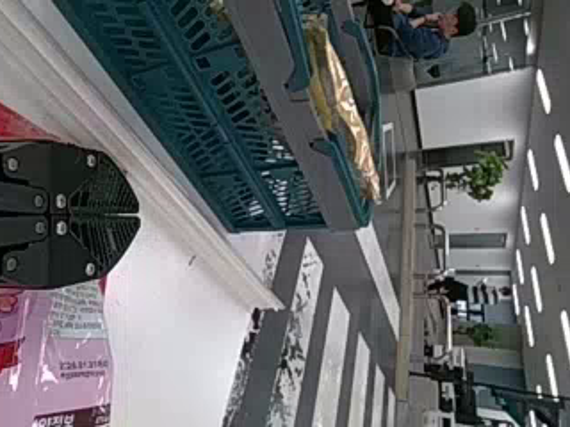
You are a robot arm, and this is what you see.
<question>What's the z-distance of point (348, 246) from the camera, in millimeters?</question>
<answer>3759 millimeters.</answer>
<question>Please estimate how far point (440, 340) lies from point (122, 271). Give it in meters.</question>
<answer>10.066 meters.</answer>
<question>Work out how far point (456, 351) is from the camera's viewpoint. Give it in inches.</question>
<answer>329.7 inches.</answer>
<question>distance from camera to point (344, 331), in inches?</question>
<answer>138.6 inches.</answer>
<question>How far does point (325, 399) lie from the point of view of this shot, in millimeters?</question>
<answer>2957 millimeters.</answer>
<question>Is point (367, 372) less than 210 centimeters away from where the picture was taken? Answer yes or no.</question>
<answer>No.</answer>
